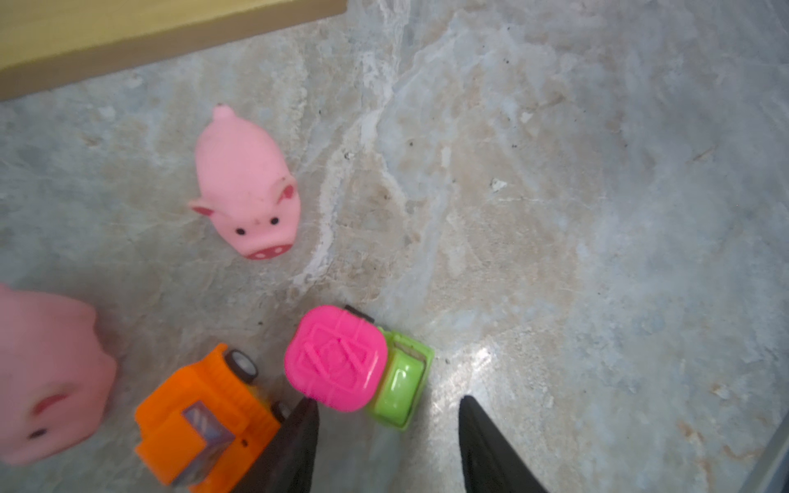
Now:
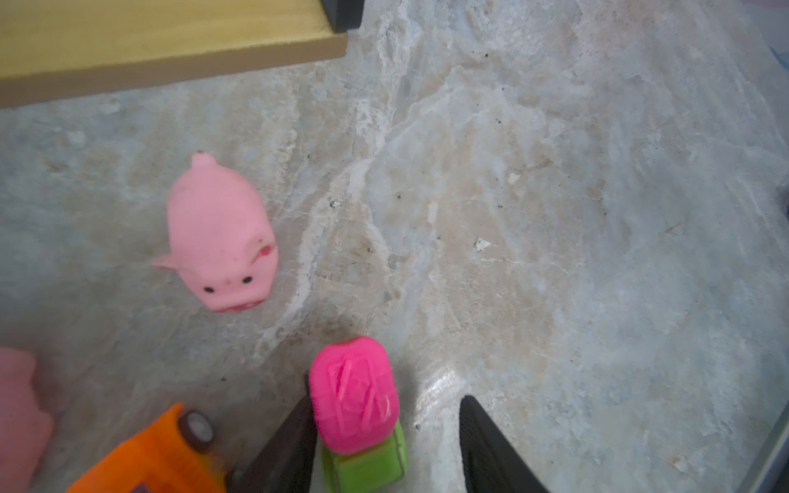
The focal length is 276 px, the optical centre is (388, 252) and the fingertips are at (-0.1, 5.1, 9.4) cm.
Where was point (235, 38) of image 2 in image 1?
[240, 2]
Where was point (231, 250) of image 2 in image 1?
[257, 192]
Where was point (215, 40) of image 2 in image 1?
[222, 5]
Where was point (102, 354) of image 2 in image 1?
[151, 304]
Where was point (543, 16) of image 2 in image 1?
out of view
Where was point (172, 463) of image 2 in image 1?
[223, 389]
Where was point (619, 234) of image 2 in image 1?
[642, 165]
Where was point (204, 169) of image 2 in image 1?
[225, 121]
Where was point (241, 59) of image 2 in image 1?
[248, 23]
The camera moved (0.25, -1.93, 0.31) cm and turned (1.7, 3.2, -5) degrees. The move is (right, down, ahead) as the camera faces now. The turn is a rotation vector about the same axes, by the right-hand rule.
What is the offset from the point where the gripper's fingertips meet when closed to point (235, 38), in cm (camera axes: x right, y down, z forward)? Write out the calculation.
Same point in image 1: (240, 2)
Lens distortion: small
With the camera's turn undone = (240, 2) rotated by (-1.7, -3.2, 5) degrees = (246, -3)
Shift in y = -3 - 38 = -41 px
Pixels from centre = -3 - 252 = -255 px
Depth = (focal length × move down - pixels from centre × move ahead) / shift = (276 × (-1.93) - (-255) × 0.31) / (-41) = (-532.68 - (-79.05)) / (-41) = -453.63 / (-41) = 11.1 cm
Right of the camera ≈ -6.2 cm
Down from the camera ≈ -8.0 cm
Offset = (right, down, depth) - fingertips = (-6.2, -8.0, 11.1) - (-0.1, 5.1, 9.4) = (-6.1, -13.1, 1.7) cm
Between the fingers? no
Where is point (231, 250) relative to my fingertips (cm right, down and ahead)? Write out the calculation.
Same point in image 1: (257, 192)
Lens distortion: small
With the camera's turn undone = (257, 192) rotated by (-1.7, -3.2, 5) degrees = (244, 187)
Shift in y = 187 - 250 = -63 px
Pixels from centre = 187 - 252 = -65 px
Depth = (focal length × move down - pixels from centre × move ahead) / shift = (276 × (-1.93) - (-65) × 0.31) / (-63) = (-532.68 - (-20.15)) / (-63) = -512.53 / (-63) = 8.1 cm
Right of the camera = (x - centre x) × depth / focal length = (231 - 388) × 8.1 / 276 = -4.6 cm
Down from the camera = (y - centre y) × depth / focal length = (250 - 252) × 8.1 / 276 = -0.1 cm
Offset = (right, down, depth) - fingertips = (-4.6, -0.1, 8.1) - (-0.1, 5.1, 9.4) = (-4.5, -5.2, -1.3) cm
Between the fingers? no
